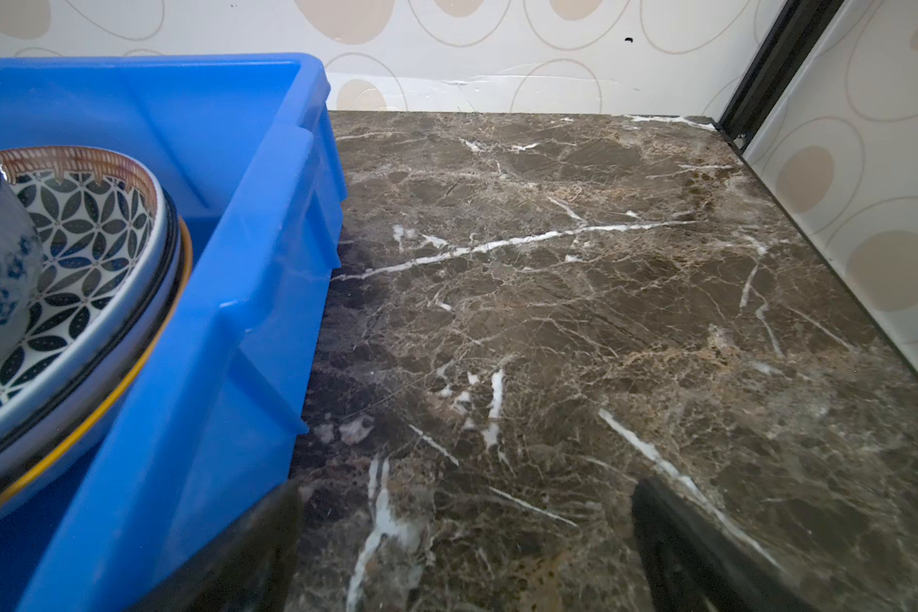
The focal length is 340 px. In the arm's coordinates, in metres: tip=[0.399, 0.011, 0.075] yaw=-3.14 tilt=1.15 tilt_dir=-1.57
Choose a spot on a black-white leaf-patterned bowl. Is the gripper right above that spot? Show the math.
Black-white leaf-patterned bowl: pixel (92, 196)
Going straight down, the gripper lands at: (463, 535)
Error right in the picture ≈ -0.214 m
Error up in the picture ≈ 0.150 m
Picture right, in the arm's axes = (cos(yaw), sin(yaw)) = (cos(-3.14), sin(-3.14)) = (-1.000, -0.002)
Picture up, in the arm's axes = (-sin(yaw), cos(yaw)) = (0.002, -1.000)
Move = error right × picture right + error up × picture up = -0.214 × (-1.000, -0.002) + 0.150 × (0.002, -1.000) = (0.214, -0.150) m
New position = tip + move = (0.399, 0.011) + (0.214, -0.150) = (0.613, -0.139) m
Distance to move = √(0.214² + (-0.150)²) = 0.261 m
Lined up (within 0.02 m)? 0.261 ≥ 0.02, so no
